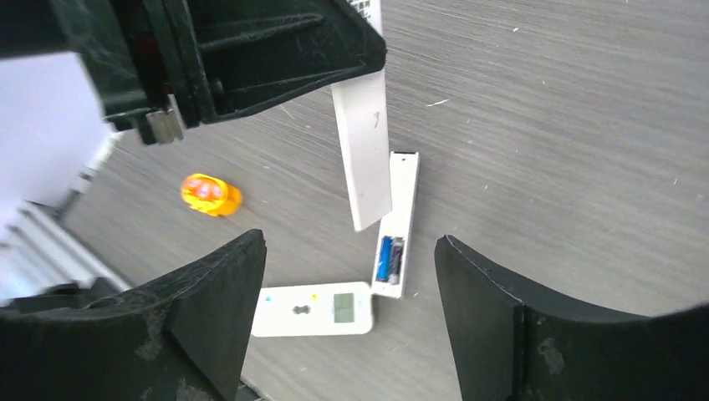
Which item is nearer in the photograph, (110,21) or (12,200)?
(110,21)

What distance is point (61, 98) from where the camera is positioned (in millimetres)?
541

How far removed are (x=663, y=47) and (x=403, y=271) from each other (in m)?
0.34

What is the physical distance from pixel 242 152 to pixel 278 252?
0.15 metres

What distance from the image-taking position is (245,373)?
39.1cm

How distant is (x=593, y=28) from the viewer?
386mm

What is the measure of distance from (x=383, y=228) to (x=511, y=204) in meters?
0.13

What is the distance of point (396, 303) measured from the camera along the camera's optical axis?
0.37m

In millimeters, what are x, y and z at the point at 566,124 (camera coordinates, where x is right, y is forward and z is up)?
(215, 367, 79)

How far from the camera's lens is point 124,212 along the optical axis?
505 millimetres

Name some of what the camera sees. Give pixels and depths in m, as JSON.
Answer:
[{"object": "glossy blue battery", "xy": [384, 261], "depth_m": 0.360}, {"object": "slim white remote", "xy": [405, 196], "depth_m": 0.372}]

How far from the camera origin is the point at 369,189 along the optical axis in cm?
20.6

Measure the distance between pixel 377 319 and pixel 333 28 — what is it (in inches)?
11.80

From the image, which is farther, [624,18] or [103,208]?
[103,208]

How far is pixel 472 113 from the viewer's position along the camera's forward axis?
0.40 meters

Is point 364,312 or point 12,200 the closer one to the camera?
point 364,312

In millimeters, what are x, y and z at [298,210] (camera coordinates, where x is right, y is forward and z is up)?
(-68, 427, -10)

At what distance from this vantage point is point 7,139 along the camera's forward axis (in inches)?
20.14
